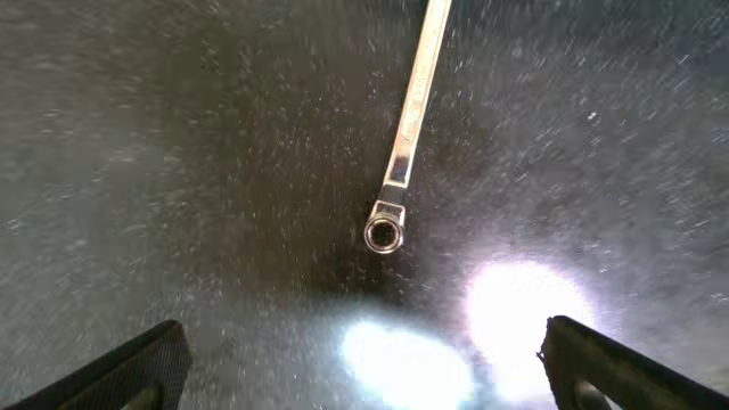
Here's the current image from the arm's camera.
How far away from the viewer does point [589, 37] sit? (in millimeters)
186
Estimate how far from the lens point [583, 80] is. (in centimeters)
18.7
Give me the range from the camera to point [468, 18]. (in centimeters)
19.4
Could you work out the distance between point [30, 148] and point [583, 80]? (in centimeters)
30.3
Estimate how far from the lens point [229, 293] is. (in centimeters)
19.4
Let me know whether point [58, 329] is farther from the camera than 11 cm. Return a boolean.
True
